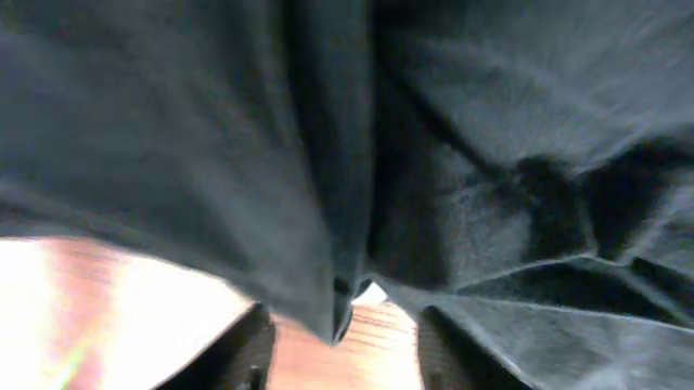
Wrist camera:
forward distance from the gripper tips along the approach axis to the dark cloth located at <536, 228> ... 0.2 in
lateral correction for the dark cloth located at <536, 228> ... Right
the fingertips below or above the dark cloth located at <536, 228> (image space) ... Below
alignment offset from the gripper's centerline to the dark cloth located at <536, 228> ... 1.9 in right, 1.0 in up
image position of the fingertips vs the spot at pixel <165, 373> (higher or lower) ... Higher
